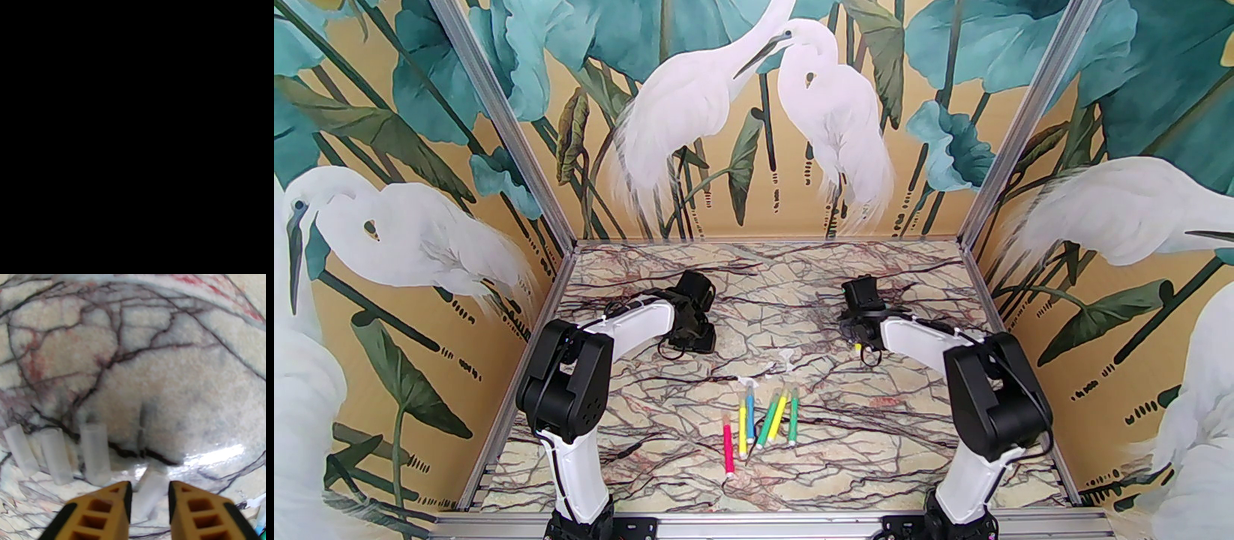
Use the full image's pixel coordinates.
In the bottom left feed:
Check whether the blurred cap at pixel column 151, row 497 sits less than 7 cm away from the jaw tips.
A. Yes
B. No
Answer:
A
